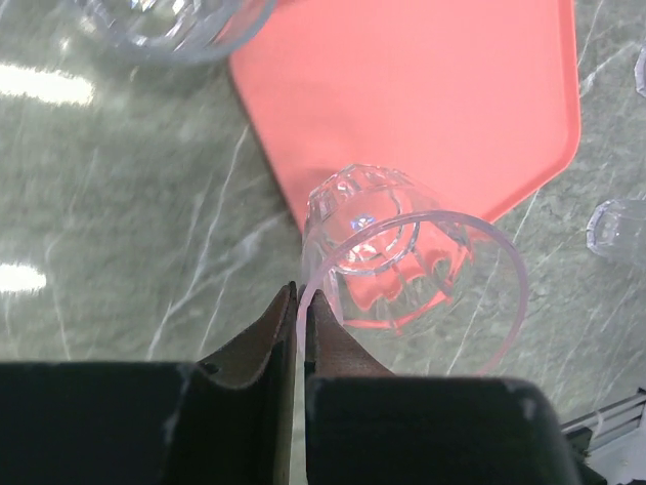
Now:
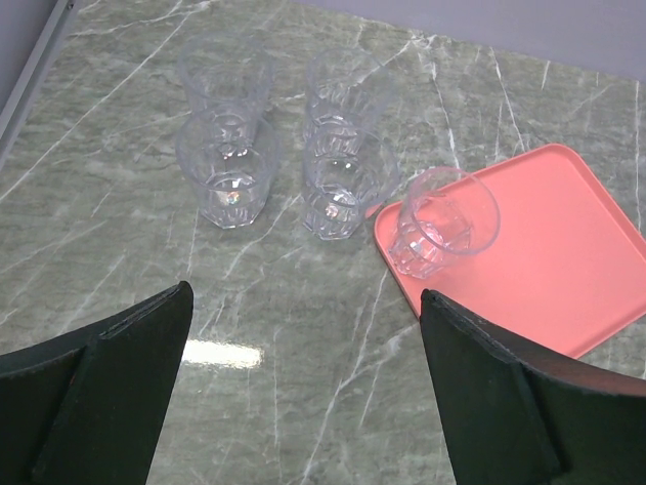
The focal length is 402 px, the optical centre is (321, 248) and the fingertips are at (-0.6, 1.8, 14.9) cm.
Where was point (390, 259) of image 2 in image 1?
[253, 110]
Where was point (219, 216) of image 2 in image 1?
out of view
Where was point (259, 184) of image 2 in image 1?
out of view
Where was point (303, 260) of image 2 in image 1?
[87, 109]
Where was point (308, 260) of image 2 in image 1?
[98, 109]
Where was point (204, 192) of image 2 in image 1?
out of view
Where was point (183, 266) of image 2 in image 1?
out of view
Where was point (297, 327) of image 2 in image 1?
[88, 236]
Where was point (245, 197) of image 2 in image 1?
out of view
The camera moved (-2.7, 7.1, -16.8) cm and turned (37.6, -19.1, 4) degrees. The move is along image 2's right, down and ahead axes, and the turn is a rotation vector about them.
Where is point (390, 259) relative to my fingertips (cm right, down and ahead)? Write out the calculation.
In image 1: (253, 110)
Lens distortion: small
Without the rotation = (253, 110) rotated by (-37.6, 19.1, -4) degrees = (393, 386)
Shift in y = 386 - 259 = 127 px
Pixels from centre = 386 - 248 = 138 px
Depth = (focal length · move down - pixels from centre · move ahead) / shift = (402 · 7.1 - 138 · (-16.8)) / 127 = (2854.2 - (-2318.4)) / 127 = 5172.6 / 127 = 40.7 cm
Right of the camera = (x - centre x) · depth / focal length = (390 - 321) · 40.7 / 402 = 7.0 cm
Down from the camera = (y - centre y) · depth / focal length = (259 - 248) · 40.7 / 402 = 1.1 cm
Offset = (right, down, depth) - fingertips = (7.0, 1.1, 40.7) - (-0.6, 1.8, 14.9) = (7.6, -0.7, 25.8) cm
Would closing now pinch that exact spot? no
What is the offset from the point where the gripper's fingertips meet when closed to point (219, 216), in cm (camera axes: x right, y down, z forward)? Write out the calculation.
In image 1: out of view, so can't triangulate
Estimated depth ≈ 37.6 cm
Right of the camera = (x - centre x) · depth / focal length = (219 - 321) · 37.6 / 402 = -9.5 cm
Down from the camera = (y - centre y) · depth / focal length = (216 - 248) · 37.6 / 402 = -3.0 cm
Offset = (right, down, depth) - fingertips = (-9.5, -3.0, 37.6) - (-0.6, 1.8, 14.9) = (-8.9, -4.8, 22.7) cm
Would closing now pinch that exact spot? no
